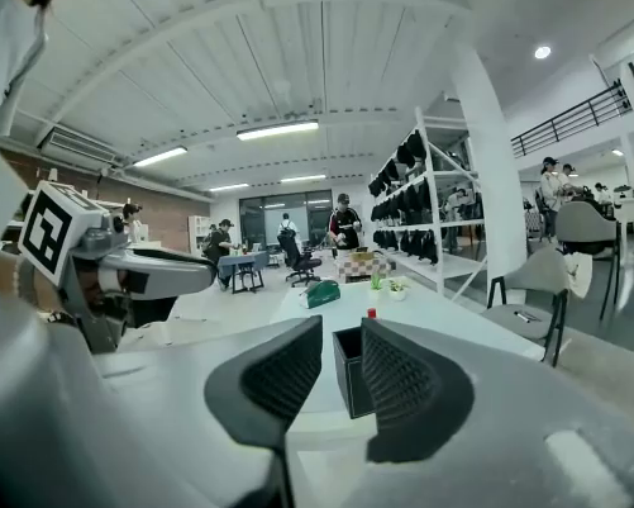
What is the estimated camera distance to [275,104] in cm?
211.6

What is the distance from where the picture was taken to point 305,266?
364.6 centimetres

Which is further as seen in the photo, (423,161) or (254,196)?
(254,196)

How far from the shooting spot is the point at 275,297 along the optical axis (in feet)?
10.831

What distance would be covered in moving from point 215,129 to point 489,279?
398.1 cm

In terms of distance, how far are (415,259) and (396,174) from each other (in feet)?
3.161

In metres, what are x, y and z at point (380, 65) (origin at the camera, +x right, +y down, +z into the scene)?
(0.641, -2.037, 1.395)

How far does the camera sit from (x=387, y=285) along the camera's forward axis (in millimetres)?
716

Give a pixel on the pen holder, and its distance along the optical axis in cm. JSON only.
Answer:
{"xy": [349, 374], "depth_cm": 24.0}

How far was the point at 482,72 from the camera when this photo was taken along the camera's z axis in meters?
0.776

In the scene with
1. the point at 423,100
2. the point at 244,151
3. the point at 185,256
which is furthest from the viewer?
the point at 244,151

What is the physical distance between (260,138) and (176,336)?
10.731 ft

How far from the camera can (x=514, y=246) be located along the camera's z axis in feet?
3.168

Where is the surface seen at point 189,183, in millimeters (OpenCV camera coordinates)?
(-3601, -1831, 4627)

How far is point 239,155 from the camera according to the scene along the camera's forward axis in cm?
363.9

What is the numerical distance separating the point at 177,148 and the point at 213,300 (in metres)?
2.528

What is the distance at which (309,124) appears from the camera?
2.130 metres

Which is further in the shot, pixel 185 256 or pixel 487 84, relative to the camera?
pixel 487 84
